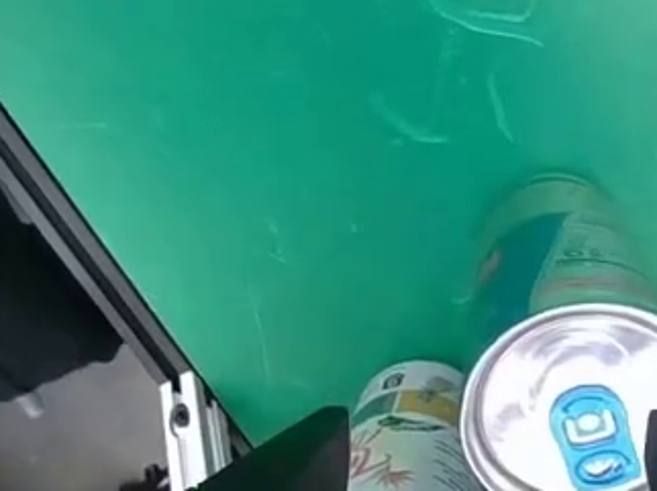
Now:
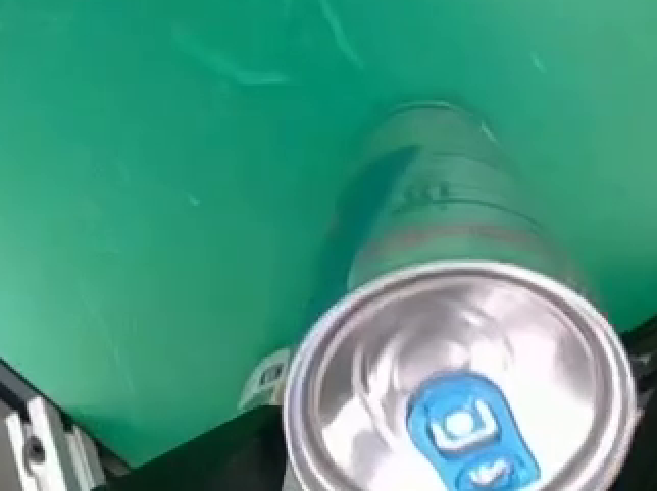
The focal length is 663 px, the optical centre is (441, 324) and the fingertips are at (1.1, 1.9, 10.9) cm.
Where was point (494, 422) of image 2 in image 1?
[614, 426]
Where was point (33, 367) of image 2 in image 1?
[190, 344]
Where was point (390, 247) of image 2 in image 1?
[558, 288]
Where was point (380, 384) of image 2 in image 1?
[536, 385]
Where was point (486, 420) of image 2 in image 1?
[608, 424]
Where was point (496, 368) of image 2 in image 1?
[621, 385]
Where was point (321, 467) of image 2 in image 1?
[480, 444]
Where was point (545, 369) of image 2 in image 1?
out of view
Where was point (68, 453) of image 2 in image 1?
[206, 423]
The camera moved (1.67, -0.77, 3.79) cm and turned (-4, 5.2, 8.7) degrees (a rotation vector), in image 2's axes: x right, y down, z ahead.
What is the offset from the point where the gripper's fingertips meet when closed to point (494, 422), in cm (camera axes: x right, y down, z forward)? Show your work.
In image 1: (614, 426)
Lens distortion: small
Without the rotation = (614, 426) rotated by (4, -5.2, -8.7) degrees = (560, 356)
Shift in x = 560 − 494 = 66 px
Pixels from centre = 560 − 441 = 119 px
Depth = (focal length × move right − pixels from centre × move ahead) ÷ shift = (663 × 1.67 − 119 × 3.79) ÷ 66 = (1107.21 − 451.01) ÷ 66 = 656.2 ÷ 66 = 9.9 cm
Right of the camera = (x − centre x) × depth ÷ focal length = (494 − 441) × 9.9 ÷ 663 = 0.8 cm
Down from the camera = (y − centre y) × depth ÷ focal length = (422 − 324) × 9.9 ÷ 663 = 1.5 cm
From the fingertips = (right, down, depth) − fingertips = (0.8, 1.5, 9.9) − (1.1, 1.9, 10.9) = (-0.3, -0.4, -1.0) cm
Between the fingers? yes
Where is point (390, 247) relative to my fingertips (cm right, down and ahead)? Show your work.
In image 1: (558, 288)
Lens distortion: small
Without the rotation = (558, 288) rotated by (4, -5.2, -8.7) degrees = (487, 229)
Shift in x = 487 − 390 = 97 px
Pixels from centre = 487 − 441 = 46 px
Depth = (focal length × move right − pixels from centre × move ahead) ÷ shift = (663 × 1.67 − 46 × 3.79) ÷ 97 = (1107.21 − 174.34) ÷ 97 = 932.87 ÷ 97 = 9.6 cm
Right of the camera = (x − centre x) × depth ÷ focal length = (390 − 441) × 9.6 ÷ 663 = -0.7 cm
Down from the camera = (y − centre y) × depth ÷ focal length = (247 − 324) × 9.6 ÷ 663 = -1.1 cm
From the fingertips = (right, down, depth) − fingertips = (-0.7, -1.1, 9.6) − (1.1, 1.9, 10.9) = (-1.8, -3.0, -1.3) cm
Between the fingers? no
